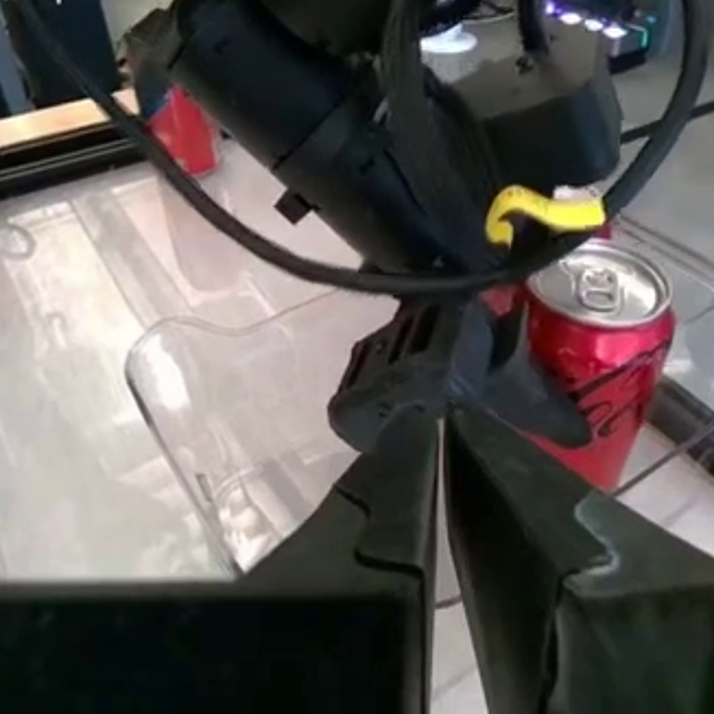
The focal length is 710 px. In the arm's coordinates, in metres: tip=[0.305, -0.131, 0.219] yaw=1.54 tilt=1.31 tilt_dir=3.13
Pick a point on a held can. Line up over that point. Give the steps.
Held can: at (595, 374)
Going straight down, the gripper lands: below the image
Offset right in the image ≈ 0.072 m
Offset up in the image ≈ 0.135 m
Image right, in the arm's axes = (cos(yaw), sin(yaw)) = (cos(1.54), sin(1.54)) = (0.031, 1.000)
Image up, in the arm's axes = (-sin(yaw), cos(yaw)) = (-1.000, 0.031)
Move = offset right · image right + offset up · image up = 0.072 · (0.031, 1.000) + 0.135 · (-1.000, 0.031) = (-0.133, 0.076) m
Goal = tip + move = (0.305, -0.131) + (-0.133, 0.076) = (0.172, -0.055) m
Length of the move = √((-0.133)² + 0.076²) = 0.153 m
Lined up before the move (within 0.02 m)? 0.153 ≥ 0.02, so no
